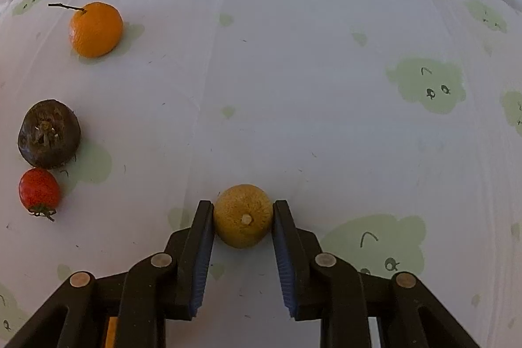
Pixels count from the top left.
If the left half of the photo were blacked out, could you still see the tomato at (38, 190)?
no
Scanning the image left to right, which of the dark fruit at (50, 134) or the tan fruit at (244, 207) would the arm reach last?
the tan fruit
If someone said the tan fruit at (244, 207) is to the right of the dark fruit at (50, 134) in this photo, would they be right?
yes
